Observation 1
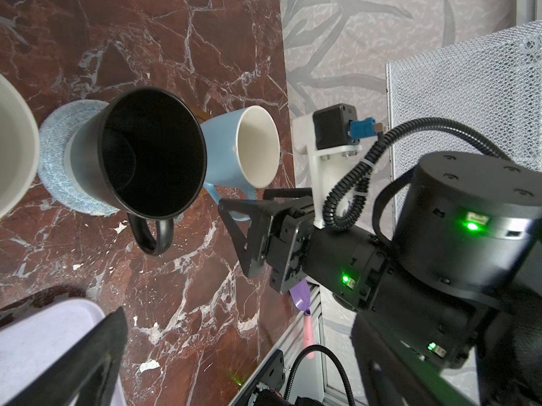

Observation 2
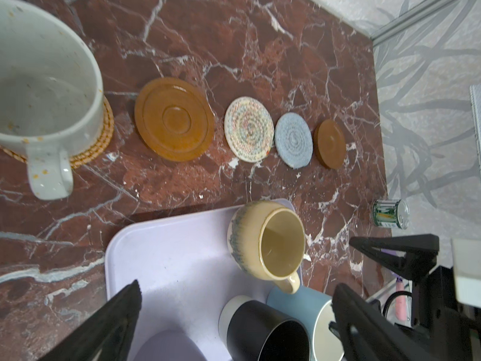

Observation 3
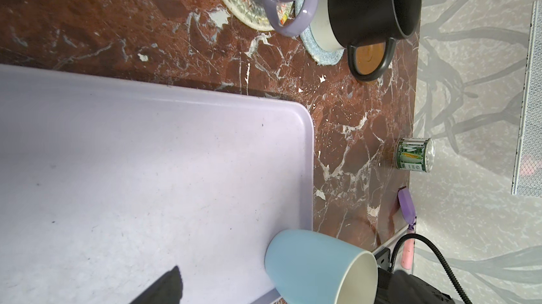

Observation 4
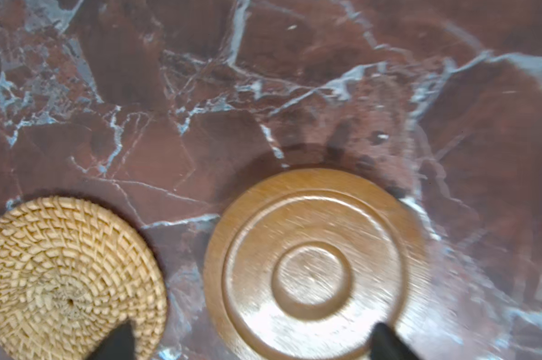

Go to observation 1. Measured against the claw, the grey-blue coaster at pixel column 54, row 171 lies left.
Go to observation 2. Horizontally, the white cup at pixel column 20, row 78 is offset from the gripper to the left.
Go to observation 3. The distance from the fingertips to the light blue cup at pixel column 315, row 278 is 113 mm.
